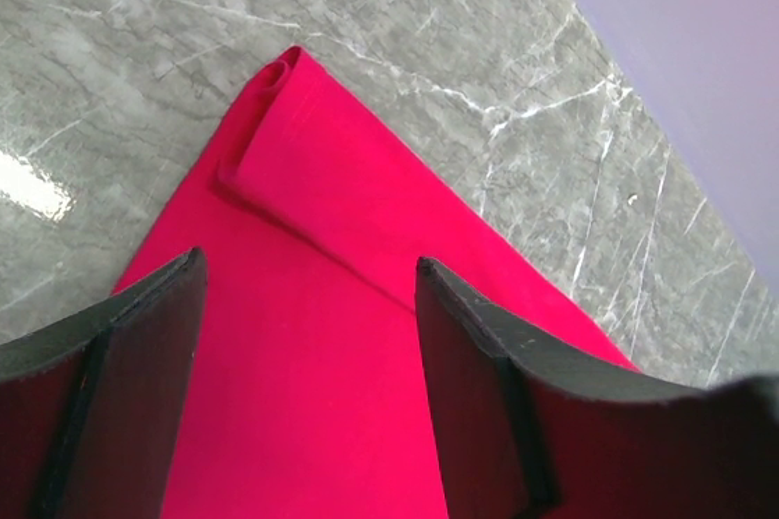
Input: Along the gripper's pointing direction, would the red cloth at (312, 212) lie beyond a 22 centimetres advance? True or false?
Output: False.
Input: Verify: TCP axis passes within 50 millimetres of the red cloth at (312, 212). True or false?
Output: False.
